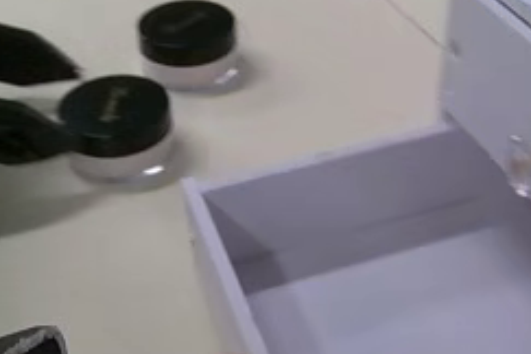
Operator: Is the compact over 2 cm across? Write 1 for yes and 0 for no.
Robot: 1
Operator: hey, quick one: which side does the compact need to scoot toward to be centred horizontally in the picture?
Robot: right
